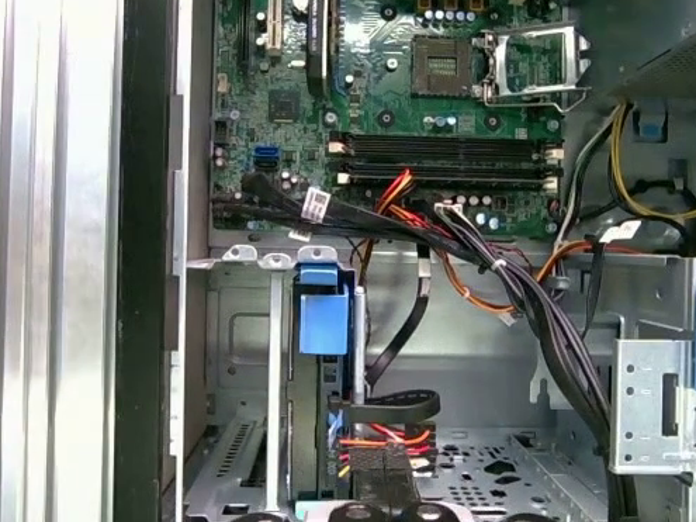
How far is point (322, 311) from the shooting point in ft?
0.815

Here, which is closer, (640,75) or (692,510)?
(692,510)

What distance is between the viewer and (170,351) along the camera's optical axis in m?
0.235

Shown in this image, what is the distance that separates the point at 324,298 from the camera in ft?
0.815

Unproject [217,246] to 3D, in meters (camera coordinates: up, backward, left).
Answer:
(0.010, -0.395, 0.092)

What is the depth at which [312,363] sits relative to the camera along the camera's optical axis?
9.95 inches

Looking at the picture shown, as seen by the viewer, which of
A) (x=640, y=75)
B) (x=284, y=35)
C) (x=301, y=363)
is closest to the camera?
(x=301, y=363)

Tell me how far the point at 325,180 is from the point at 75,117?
0.186m

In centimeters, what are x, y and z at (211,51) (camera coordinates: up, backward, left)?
(14.5, -38.0, 9.4)

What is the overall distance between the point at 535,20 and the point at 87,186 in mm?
339

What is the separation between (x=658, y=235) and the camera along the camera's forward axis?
39.2 centimetres

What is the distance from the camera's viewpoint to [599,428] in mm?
278

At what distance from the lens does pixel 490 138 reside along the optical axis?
15.05 inches

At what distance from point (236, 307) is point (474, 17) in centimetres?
26.2

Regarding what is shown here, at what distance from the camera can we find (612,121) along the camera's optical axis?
382 millimetres

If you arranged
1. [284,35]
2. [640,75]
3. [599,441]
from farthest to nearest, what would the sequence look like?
[284,35] > [640,75] > [599,441]

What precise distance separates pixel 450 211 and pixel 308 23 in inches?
5.67

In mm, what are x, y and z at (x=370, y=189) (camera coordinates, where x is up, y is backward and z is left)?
(49, -379, -15)

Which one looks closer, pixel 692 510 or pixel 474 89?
pixel 692 510

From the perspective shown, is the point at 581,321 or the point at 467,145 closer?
the point at 581,321

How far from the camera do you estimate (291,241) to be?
396 mm

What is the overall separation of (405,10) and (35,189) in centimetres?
29.2

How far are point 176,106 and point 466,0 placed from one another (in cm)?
24.8
